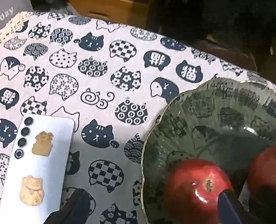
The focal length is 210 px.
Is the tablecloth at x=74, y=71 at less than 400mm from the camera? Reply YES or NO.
YES

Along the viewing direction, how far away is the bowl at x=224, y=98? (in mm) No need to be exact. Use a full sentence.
Relative to the camera, the bowl at x=224, y=98 sits at a depth of 277mm.

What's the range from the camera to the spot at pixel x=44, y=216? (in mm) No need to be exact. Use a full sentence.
The spot at pixel x=44, y=216 has a depth from the camera of 182mm.

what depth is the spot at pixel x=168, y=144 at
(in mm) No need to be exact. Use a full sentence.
The range from the camera to the spot at pixel x=168, y=144 is 250mm.

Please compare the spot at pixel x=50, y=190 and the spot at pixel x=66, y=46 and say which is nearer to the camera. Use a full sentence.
Out of the spot at pixel x=50, y=190 and the spot at pixel x=66, y=46, closest to the camera is the spot at pixel x=50, y=190.

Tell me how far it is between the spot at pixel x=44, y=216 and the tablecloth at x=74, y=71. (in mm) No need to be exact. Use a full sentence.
The segment joining the spot at pixel x=44, y=216 and the tablecloth at x=74, y=71 has a length of 194mm.

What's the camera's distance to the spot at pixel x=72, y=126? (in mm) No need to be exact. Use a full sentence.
The distance between the lens and the spot at pixel x=72, y=126 is 243mm.

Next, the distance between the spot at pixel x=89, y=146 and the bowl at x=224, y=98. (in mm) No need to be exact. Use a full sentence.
The distance of the spot at pixel x=89, y=146 from the bowl at x=224, y=98 is about 196mm.

